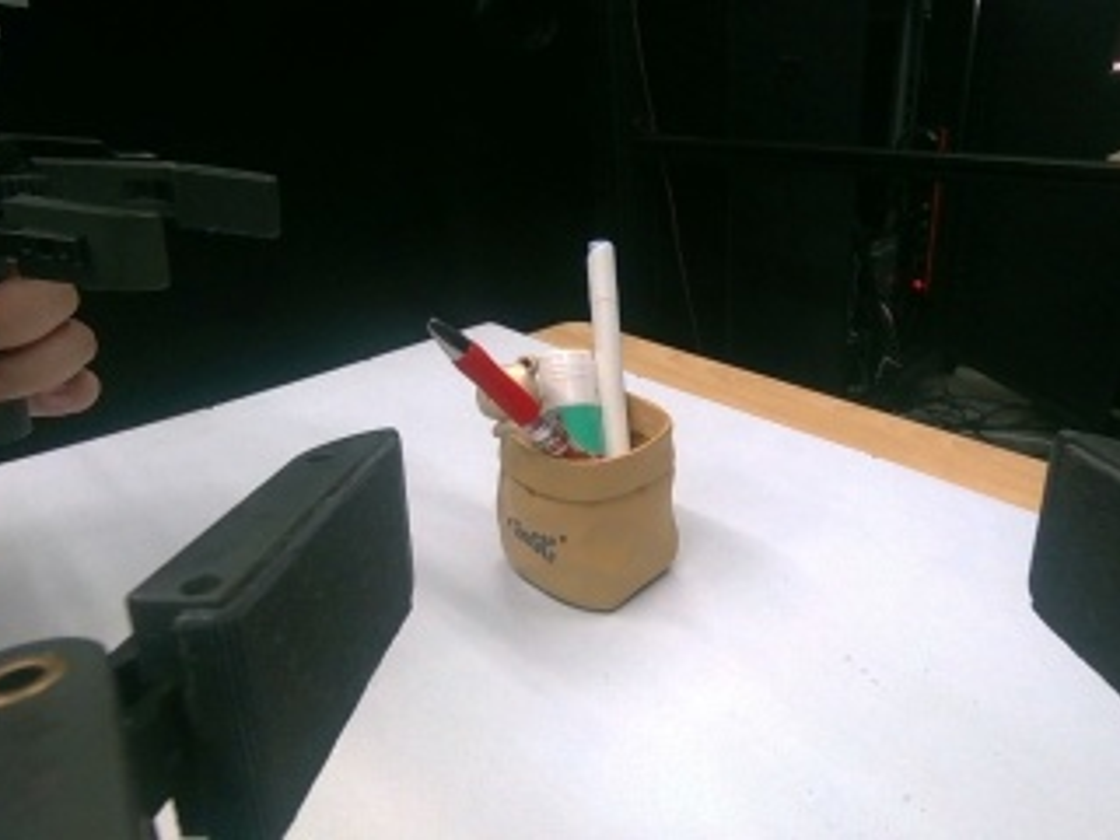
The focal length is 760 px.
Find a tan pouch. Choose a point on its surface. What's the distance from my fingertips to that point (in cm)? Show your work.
Where the fingertips would meet: pixel (699, 464), depth: about 11.2 cm
Tan pouch: pixel (589, 526), depth: about 31.6 cm
Ahead = object depth - fingertip depth = 31.6 - 11.2 = 20.4 cm
Right of the fingertips: about -2.9 cm
Down from the fingertips: about 3.8 cm
Straight-line distance = sqrt(ahead^2 + right^2 + down^2) = sqrt(20.4^2 + (-2.9)^2 + 3.8^2) = 21.0 cm
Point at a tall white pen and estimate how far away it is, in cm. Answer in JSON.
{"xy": [596, 253], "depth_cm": 36.4}
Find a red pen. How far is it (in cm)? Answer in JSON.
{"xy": [547, 432], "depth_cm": 32.4}
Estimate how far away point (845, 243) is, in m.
1.57
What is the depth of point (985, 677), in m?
0.29
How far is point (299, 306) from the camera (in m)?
1.22
